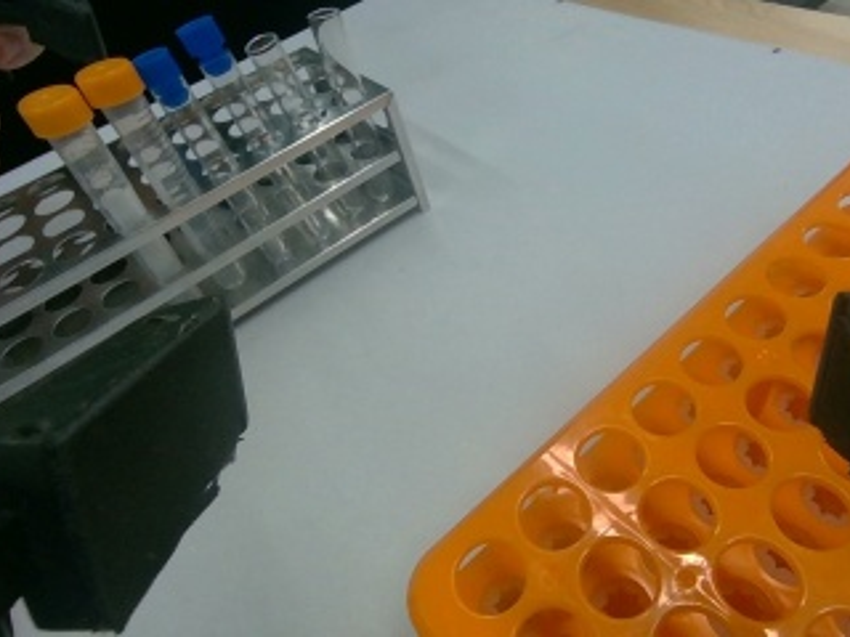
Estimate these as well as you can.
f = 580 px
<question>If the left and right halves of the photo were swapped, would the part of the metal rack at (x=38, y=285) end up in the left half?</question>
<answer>no</answer>
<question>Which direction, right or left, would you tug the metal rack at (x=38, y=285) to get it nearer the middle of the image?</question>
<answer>right</answer>
